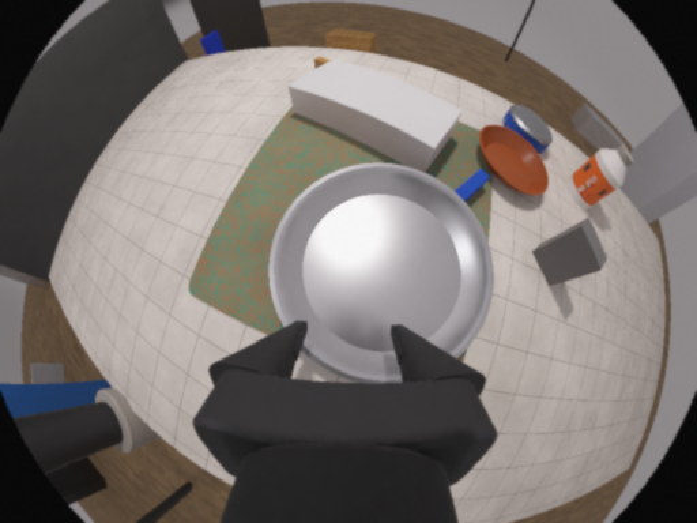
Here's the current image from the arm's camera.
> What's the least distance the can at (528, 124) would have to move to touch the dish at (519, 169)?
0.010 m.
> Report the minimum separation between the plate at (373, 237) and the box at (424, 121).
0.016 m.
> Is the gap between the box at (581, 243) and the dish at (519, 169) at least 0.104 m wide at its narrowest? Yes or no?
No.
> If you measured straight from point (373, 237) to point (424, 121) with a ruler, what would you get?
0.129 m.
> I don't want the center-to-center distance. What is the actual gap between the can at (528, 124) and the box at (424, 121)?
0.117 m.
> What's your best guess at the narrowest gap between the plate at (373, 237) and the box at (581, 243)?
0.084 m.
